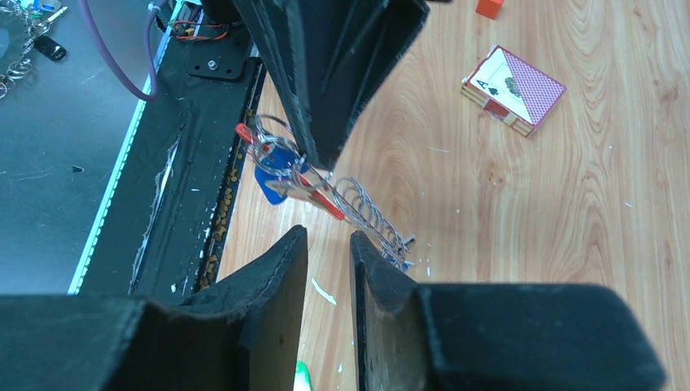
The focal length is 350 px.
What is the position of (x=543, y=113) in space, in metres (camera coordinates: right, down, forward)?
(0.215, -0.085, 0.369)

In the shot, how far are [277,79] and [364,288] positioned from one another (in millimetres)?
92

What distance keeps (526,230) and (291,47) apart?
324 millimetres

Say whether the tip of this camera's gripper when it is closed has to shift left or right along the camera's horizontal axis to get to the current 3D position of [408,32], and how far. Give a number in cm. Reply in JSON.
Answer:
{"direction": "right", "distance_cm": 3.3}

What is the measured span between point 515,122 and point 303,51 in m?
0.33

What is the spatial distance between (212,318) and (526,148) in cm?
40.5

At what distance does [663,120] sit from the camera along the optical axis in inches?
15.02

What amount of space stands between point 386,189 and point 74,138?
368mm

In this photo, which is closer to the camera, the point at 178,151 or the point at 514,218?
the point at 514,218

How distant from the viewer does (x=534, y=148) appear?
0.38m

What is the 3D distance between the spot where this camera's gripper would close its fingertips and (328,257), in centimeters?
21.3

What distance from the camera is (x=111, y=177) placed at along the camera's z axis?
390mm

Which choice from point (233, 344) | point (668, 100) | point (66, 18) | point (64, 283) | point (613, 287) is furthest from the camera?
point (66, 18)

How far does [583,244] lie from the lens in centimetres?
34.8

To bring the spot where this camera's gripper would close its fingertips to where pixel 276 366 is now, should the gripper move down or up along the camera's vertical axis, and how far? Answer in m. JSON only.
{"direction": "down", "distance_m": 0.025}

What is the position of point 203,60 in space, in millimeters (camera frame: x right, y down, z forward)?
(-169, -162, 423)

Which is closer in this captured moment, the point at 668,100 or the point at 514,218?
the point at 514,218

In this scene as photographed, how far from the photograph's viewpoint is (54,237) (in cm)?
37.3

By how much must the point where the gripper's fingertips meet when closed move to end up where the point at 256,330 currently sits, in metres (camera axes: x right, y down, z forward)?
(-0.011, 0.009, -0.081)

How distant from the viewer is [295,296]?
12.1cm

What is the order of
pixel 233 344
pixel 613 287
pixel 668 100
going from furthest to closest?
pixel 668 100 > pixel 613 287 > pixel 233 344

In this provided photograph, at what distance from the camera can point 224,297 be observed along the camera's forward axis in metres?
0.08

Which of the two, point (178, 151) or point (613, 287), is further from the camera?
point (178, 151)

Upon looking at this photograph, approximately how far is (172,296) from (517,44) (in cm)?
48.3

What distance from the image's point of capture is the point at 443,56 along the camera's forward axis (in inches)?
16.46

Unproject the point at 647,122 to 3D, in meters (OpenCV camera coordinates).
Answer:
(0.338, -0.078, 0.382)

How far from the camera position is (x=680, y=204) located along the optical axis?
355mm
